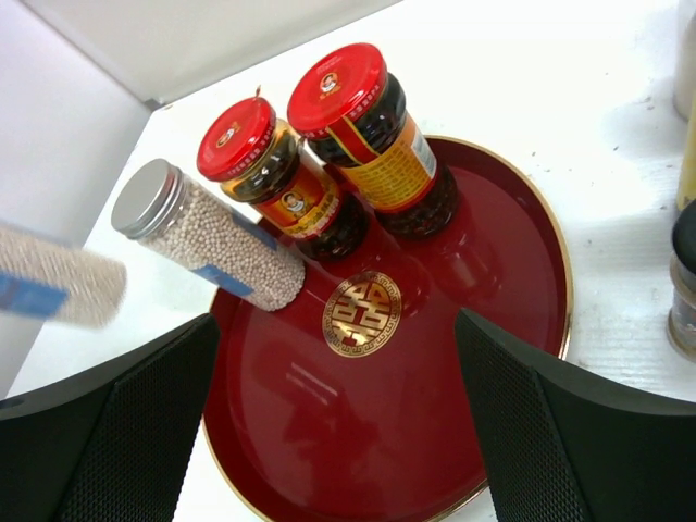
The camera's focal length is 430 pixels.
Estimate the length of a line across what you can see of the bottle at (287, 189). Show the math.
Real span ≈ 14.1 cm
Opposite edges: (217, 119), (350, 252)
Apparent span = √((350 - 217)² + (252 - 119)²) = 188 px
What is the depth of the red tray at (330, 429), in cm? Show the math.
Real span ≈ 27.4 cm
Opposite edges: (228, 481), (561, 236)
Apparent span = √((561 - 228)² + (481 - 236)²) = 413 px
Depth = focal length · real span / apparent span = 430 · 27.4 / 413 = 28.5 cm
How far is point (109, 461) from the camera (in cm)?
8.3
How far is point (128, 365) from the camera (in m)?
0.097
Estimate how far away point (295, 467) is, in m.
0.301
